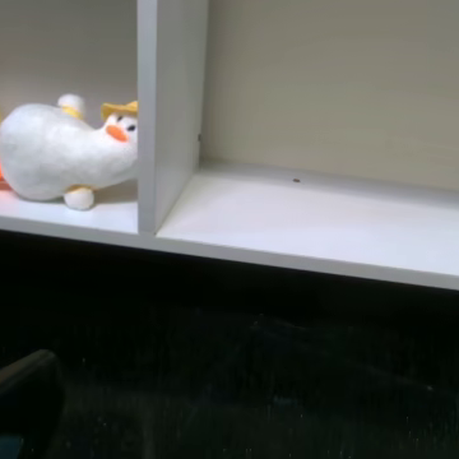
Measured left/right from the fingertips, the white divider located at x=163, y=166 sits 0.090 m to the left.
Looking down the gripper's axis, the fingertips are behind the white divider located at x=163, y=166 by 0.218 m.
